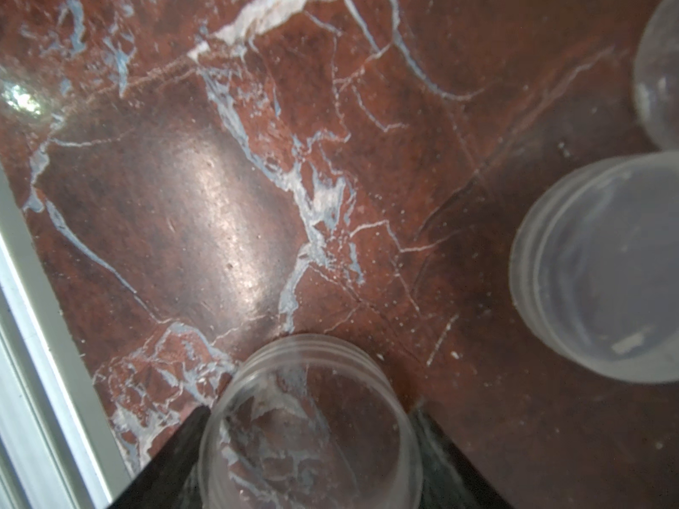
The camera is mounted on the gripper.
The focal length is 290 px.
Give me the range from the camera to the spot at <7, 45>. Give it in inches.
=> Roughly 3.4 inches.
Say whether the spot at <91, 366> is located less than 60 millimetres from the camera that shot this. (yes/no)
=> no
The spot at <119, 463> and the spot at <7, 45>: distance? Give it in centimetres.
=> About 15.0 centimetres.
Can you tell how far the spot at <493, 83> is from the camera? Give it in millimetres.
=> 88 millimetres or so.
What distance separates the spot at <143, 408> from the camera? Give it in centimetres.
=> It's roughly 10.2 centimetres from the lens.
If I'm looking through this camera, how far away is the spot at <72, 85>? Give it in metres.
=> Depth: 0.088 metres.
